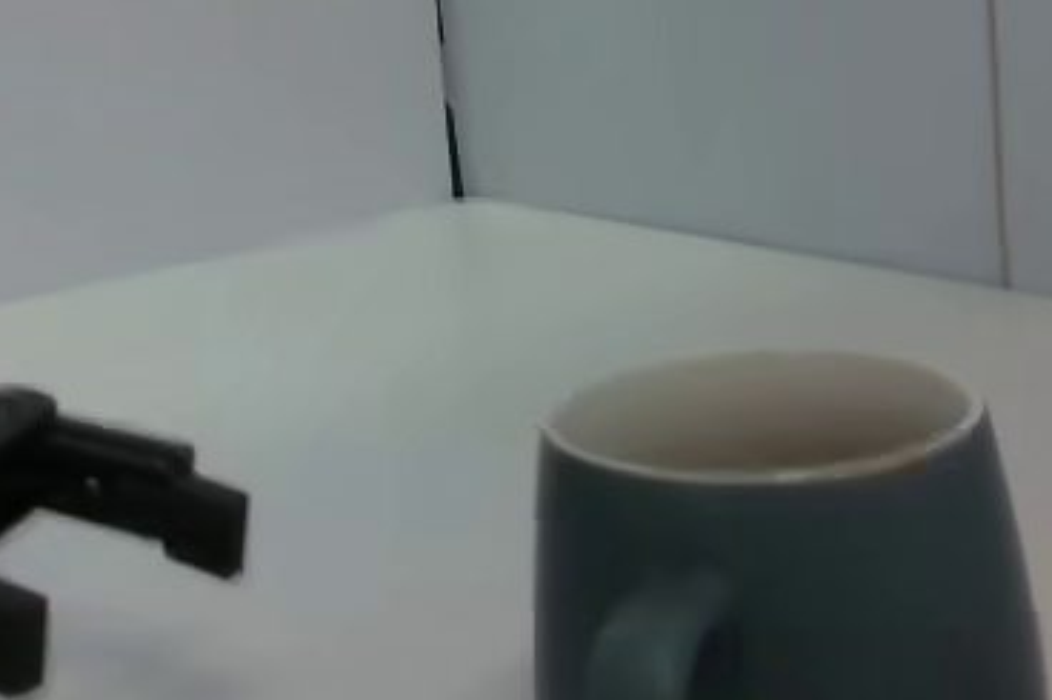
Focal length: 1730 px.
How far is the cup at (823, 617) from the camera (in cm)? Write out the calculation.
Physical span ≈ 8.9 cm
Edges: (536, 617), (1036, 617)
Span in pixels = 1036 - 536 = 500 px
Depth = focal length × physical span / span in pixels = 1730 × 8.9 / 500 = 30.8 cm
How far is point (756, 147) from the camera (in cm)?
83.3
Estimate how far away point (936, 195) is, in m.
0.743
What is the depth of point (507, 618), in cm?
45.4
